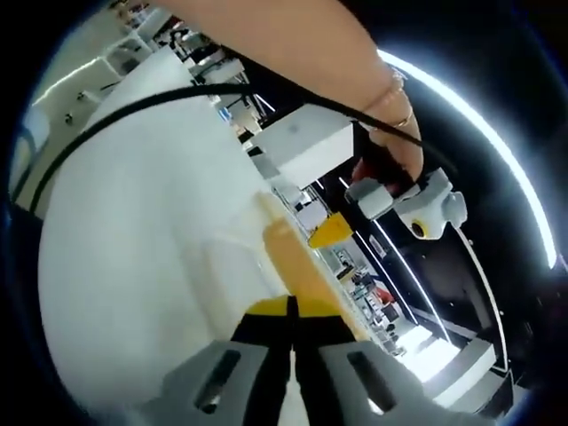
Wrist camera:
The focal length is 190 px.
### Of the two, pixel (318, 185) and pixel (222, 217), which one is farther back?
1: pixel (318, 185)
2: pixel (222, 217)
1

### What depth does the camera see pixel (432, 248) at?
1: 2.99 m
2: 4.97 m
1

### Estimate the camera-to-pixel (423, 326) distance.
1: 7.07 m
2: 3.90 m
2

